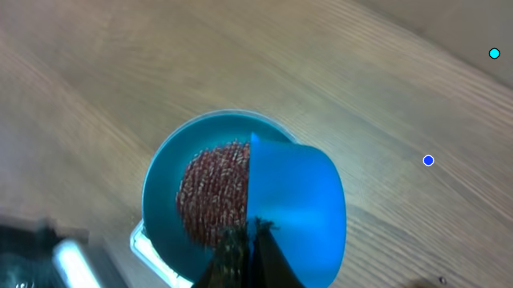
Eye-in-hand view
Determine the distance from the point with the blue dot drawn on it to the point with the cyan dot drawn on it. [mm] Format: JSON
{"answer_mm": 166}
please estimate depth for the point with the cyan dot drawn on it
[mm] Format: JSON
{"answer_mm": 340}
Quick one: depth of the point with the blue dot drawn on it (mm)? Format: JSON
{"answer_mm": 343}
